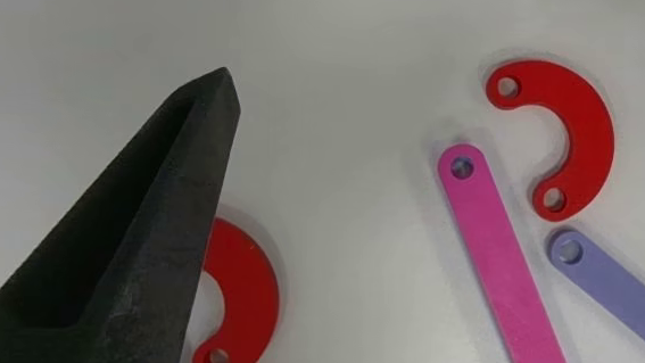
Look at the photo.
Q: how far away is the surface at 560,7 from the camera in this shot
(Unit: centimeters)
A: Approx. 29.9 centimeters.
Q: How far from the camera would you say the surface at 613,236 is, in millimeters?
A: Approx. 299 millimeters.
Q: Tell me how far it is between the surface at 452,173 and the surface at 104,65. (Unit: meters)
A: Approx. 0.147 meters.
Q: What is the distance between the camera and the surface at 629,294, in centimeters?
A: Approx. 29.4 centimeters.
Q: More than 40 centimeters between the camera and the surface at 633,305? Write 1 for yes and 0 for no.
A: 0
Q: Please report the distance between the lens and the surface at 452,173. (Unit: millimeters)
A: Approx. 295 millimeters.
